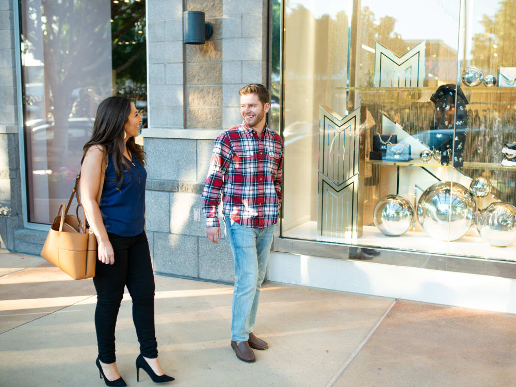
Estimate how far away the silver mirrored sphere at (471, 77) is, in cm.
475.0
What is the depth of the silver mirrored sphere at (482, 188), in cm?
495.7
